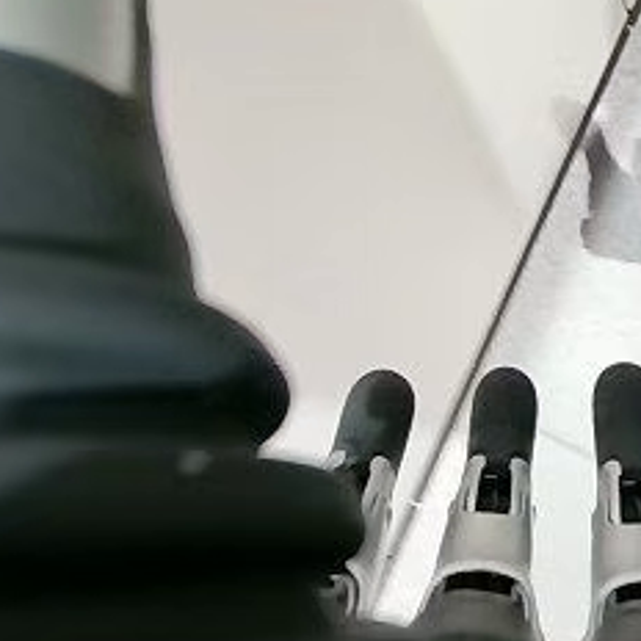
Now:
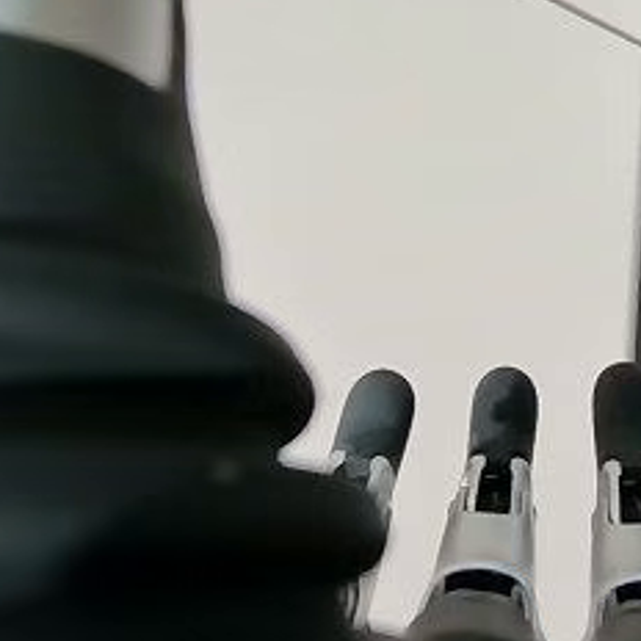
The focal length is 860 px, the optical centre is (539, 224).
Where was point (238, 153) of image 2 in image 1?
out of view
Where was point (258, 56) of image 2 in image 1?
out of view
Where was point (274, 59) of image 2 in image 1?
out of view
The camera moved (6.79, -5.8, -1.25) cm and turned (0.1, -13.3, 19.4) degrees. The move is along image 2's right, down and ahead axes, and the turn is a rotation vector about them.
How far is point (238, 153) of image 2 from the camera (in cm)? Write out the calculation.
In image 1: out of view, so can't triangulate
Depth ≈ 28.8 cm
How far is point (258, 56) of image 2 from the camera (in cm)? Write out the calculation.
In image 1: out of view, so can't triangulate
Depth ≈ 29.3 cm
